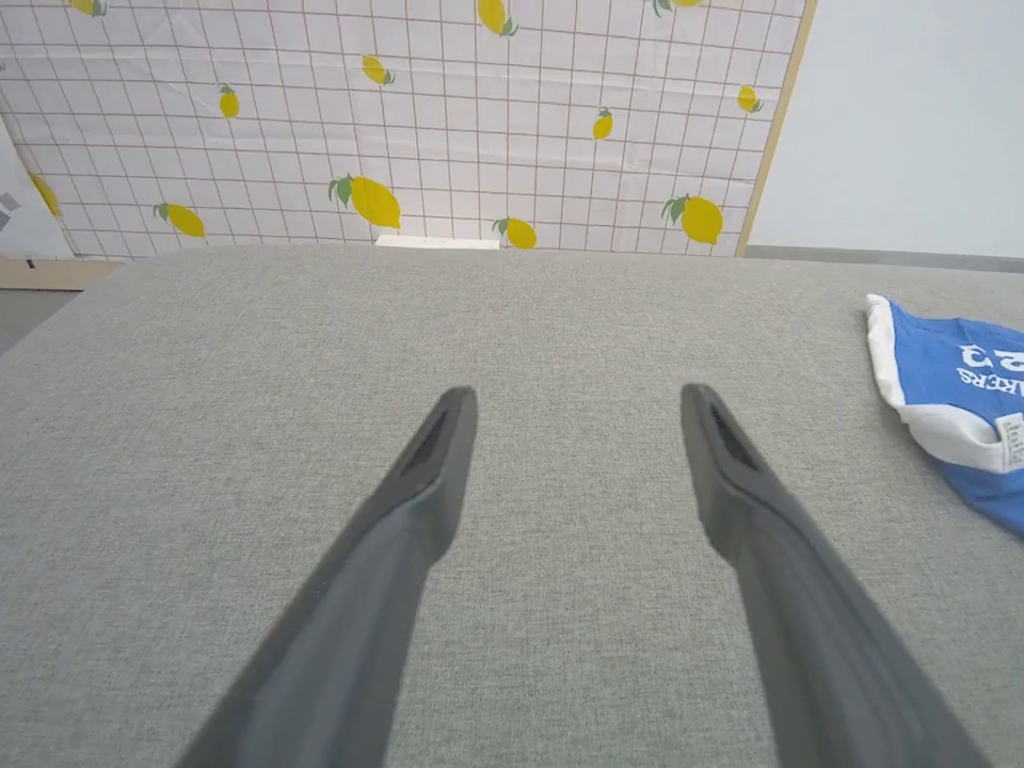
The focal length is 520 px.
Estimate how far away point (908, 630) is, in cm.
20.3
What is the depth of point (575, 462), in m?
0.254
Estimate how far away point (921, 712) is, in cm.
4.9
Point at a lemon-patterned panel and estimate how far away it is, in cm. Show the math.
Pixel: (356, 117)
Edges: (8, 129), (772, 129)
Apparent size = 772 − 8 = 764 px
True size ≈ 124.8 cm
Distance = focal length × true size / apparent size = 520 × 124.8 / 764 = 84.9 cm
